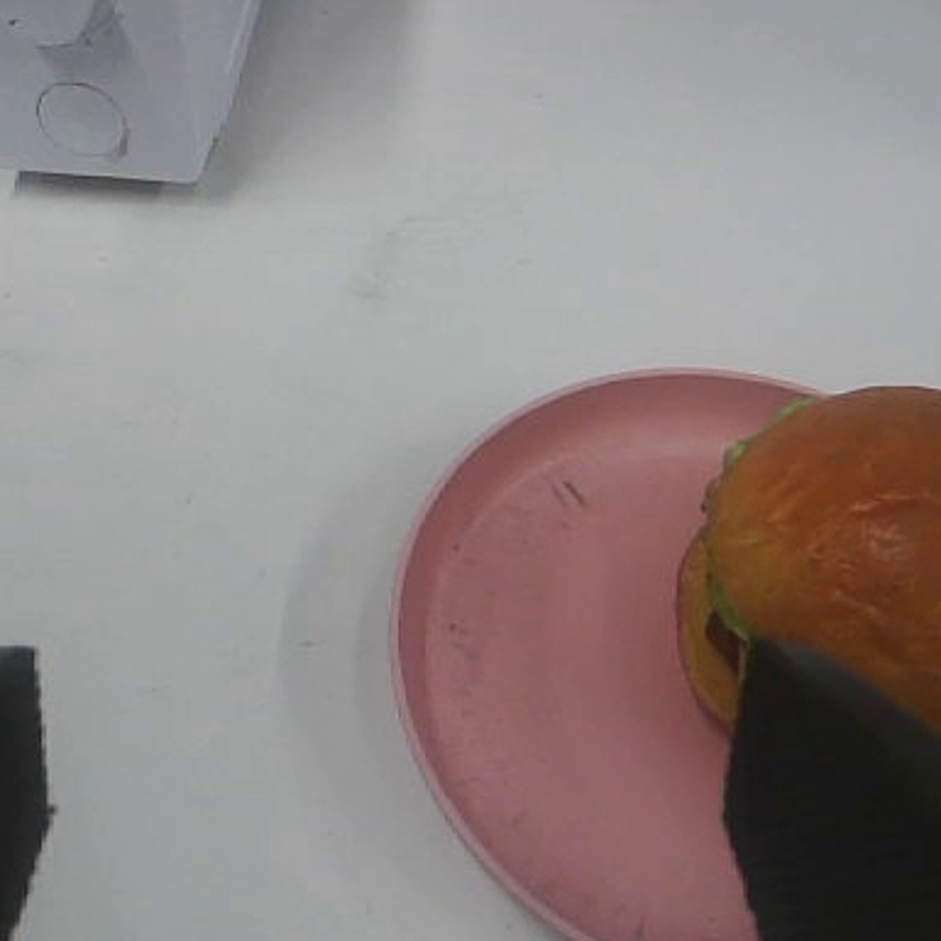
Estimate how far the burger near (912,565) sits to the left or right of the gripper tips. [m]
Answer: right: 0.118
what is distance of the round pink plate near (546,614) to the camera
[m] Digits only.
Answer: 0.401
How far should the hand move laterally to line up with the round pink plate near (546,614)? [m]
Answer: right: 0.058
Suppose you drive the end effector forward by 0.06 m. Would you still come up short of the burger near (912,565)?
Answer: Yes
